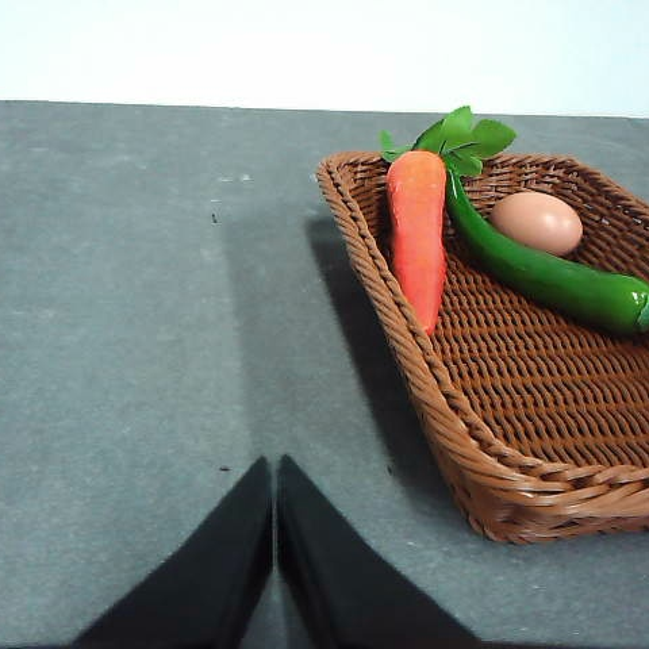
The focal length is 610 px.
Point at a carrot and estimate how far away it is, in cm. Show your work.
Position in the image: (417, 175)
Edge pixels: (392, 242), (441, 242)
Apparent size = 441 - 392 = 49 px
Physical size ≈ 2.8 cm
Distance = focal length × physical size / apparent size = 610 × 2.8 / 49 = 34.9 cm
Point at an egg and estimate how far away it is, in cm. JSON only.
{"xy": [537, 219], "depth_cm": 39.7}
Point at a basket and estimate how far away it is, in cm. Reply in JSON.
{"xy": [560, 425], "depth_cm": 28.8}
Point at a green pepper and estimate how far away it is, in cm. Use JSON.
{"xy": [614, 303], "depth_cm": 32.8}
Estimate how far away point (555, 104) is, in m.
0.75
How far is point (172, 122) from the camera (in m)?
0.64
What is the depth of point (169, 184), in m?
0.52
